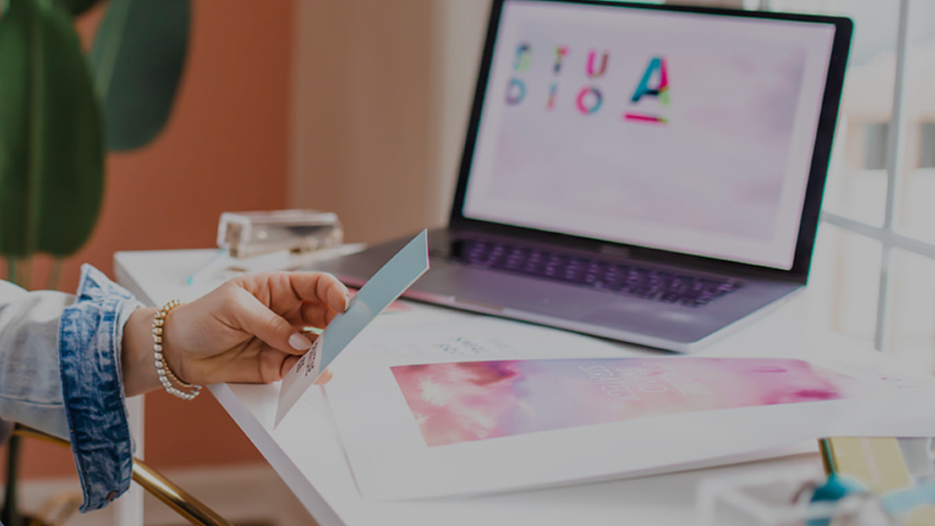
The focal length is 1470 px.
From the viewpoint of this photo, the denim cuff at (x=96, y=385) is 38.8 inches away.
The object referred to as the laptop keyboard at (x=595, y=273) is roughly 8.8 inches long.
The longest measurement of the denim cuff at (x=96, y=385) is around 6.5 inches.
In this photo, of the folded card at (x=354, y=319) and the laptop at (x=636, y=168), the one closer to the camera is the folded card.
